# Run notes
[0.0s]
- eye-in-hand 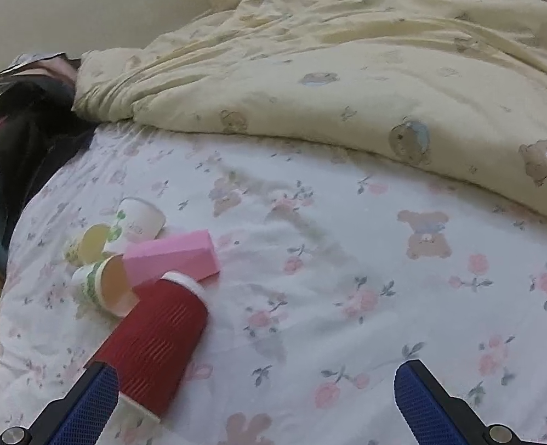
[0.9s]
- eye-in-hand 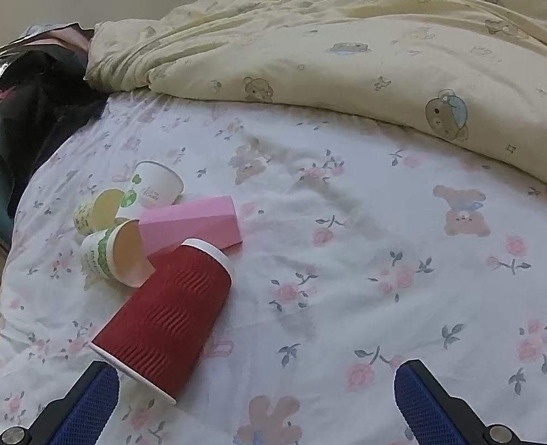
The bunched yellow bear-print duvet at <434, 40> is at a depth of 15 inches.
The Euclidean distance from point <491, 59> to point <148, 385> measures 20 inches.
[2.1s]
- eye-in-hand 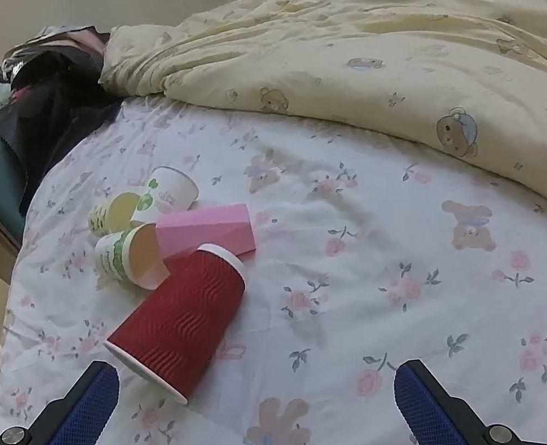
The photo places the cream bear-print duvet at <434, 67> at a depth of 15 inches.
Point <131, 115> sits 32 inches from the camera.
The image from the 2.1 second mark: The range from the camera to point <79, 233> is 19 inches.
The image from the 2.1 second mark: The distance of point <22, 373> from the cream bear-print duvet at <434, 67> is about 26 inches.
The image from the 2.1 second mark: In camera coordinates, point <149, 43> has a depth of 39 inches.
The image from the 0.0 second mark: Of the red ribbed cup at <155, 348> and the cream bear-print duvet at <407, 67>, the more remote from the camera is the cream bear-print duvet.
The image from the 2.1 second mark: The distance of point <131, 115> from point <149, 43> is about 16 inches.
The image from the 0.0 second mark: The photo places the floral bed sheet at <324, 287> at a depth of 12 inches.
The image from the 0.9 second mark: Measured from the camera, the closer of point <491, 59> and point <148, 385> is point <148, 385>.
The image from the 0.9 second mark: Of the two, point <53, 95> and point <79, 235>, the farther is point <53, 95>.
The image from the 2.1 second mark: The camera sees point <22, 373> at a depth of 12 inches.
